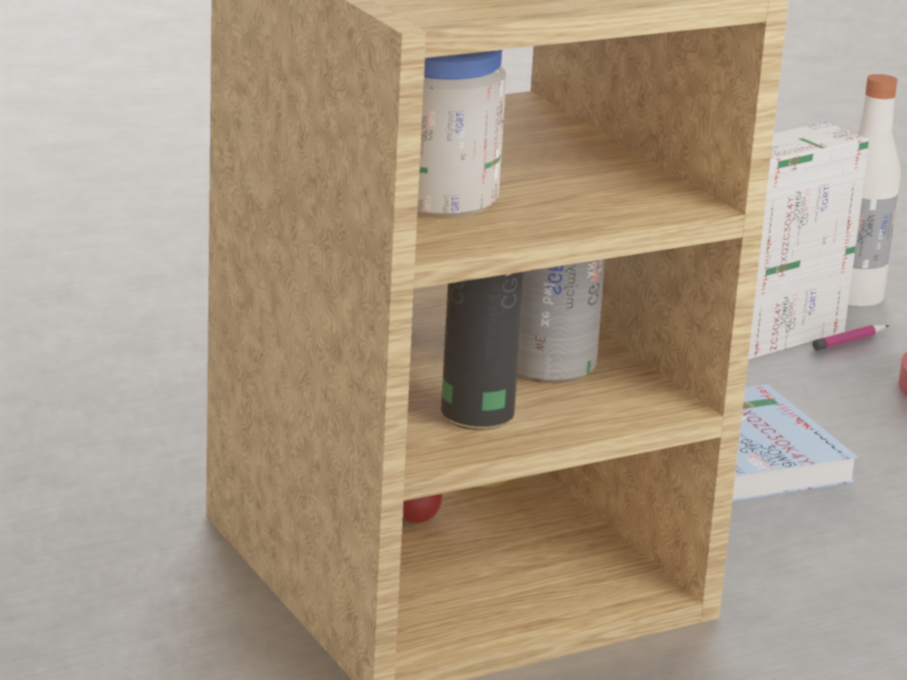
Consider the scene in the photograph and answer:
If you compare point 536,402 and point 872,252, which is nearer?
point 536,402

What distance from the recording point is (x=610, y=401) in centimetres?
170.4

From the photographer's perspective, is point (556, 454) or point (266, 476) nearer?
point (556, 454)

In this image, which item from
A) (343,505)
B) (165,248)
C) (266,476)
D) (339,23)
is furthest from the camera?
(165,248)

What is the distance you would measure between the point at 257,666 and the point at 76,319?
648mm

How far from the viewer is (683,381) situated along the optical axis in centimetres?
173.1

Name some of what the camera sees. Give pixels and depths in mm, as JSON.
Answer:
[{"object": "pen", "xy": [847, 336], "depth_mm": 2260}, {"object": "can", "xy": [482, 351], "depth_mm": 1618}]

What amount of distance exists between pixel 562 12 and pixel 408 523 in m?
0.505

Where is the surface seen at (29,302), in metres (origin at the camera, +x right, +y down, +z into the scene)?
(-0.411, -0.037, 2.255)

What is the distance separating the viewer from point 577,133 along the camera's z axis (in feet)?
5.825

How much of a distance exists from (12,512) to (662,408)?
540mm

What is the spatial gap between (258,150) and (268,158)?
0.061 feet

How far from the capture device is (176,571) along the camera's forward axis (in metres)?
1.789

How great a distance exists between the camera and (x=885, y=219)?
2.325 meters

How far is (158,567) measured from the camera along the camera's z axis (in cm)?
179.3

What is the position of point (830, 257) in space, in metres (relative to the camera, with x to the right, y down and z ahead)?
(0.363, -0.080, 2.238)

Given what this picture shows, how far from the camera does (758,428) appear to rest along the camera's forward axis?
202.3cm

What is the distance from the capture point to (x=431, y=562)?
1.789 m
